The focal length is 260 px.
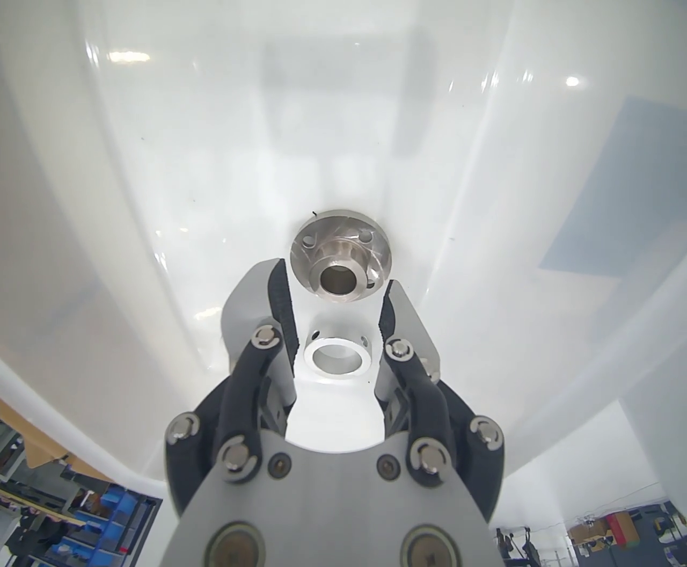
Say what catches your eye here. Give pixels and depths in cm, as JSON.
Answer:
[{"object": "glossy white tray", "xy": [215, 161], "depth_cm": 12.3}, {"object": "flanged hub", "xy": [340, 261], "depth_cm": 12.3}]

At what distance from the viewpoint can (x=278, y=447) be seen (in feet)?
0.203

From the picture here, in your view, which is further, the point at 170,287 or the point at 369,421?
the point at 369,421

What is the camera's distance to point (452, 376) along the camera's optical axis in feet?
0.702

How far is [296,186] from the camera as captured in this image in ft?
0.416

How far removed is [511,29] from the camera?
8.4cm

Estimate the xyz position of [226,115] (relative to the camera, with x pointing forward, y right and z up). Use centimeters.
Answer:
(11.1, -4.8, 7.6)

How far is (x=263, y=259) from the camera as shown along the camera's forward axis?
6.10 inches

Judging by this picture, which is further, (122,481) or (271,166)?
(122,481)

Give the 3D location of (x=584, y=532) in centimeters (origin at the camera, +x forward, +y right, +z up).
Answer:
(296.4, 342.3, -335.8)

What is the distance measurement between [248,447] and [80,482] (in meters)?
4.091

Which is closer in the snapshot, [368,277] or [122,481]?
[368,277]

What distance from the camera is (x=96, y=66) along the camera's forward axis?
0.102 meters

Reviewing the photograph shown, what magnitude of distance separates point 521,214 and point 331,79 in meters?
0.109

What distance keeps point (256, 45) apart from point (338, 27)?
32mm

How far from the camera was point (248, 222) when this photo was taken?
0.141 metres

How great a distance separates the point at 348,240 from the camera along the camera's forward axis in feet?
0.408
